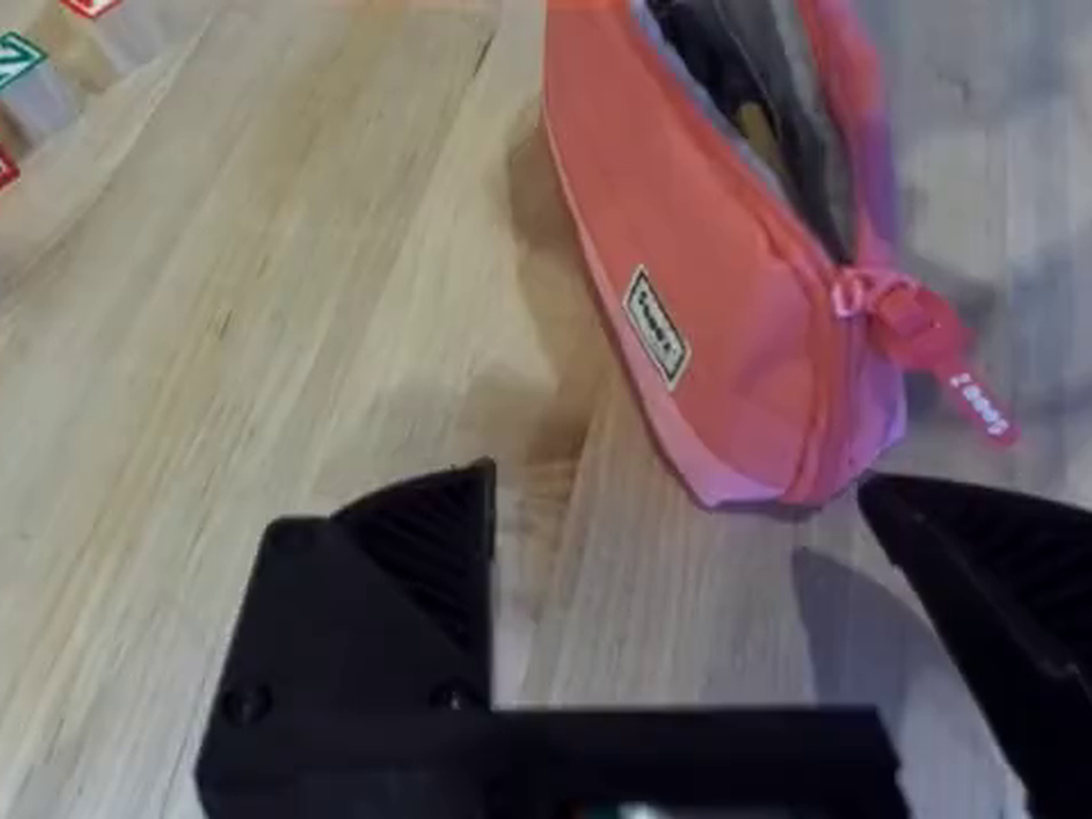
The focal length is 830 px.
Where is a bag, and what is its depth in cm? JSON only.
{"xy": [726, 178], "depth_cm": 21.5}
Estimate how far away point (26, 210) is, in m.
0.356
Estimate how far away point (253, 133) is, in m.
0.367
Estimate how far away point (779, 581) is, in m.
0.263
